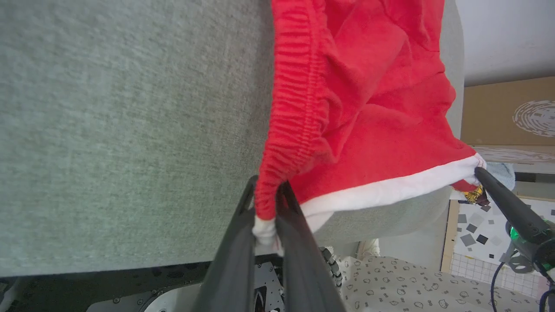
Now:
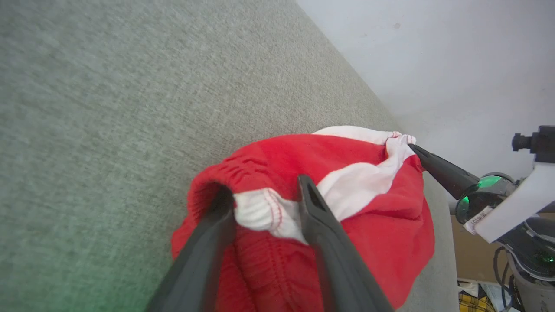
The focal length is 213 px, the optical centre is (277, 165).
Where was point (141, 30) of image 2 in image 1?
out of view
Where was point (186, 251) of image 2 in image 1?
on the gripper
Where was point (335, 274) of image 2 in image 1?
on the gripper
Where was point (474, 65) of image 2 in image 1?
out of view
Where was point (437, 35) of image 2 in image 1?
out of view
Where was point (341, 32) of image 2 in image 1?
out of view
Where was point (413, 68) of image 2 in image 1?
out of view
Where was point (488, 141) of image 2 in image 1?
out of view
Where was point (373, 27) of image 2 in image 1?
out of view
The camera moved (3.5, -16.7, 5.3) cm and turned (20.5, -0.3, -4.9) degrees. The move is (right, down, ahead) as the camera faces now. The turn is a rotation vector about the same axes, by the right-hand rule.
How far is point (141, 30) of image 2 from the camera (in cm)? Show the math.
Same point in image 1: out of view, so can't triangulate
Estimated depth ≈ 10.0 cm
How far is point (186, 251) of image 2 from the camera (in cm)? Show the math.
Same point in image 1: it moves with the camera, so can't triangulate
Estimated depth ≈ 6.7 cm
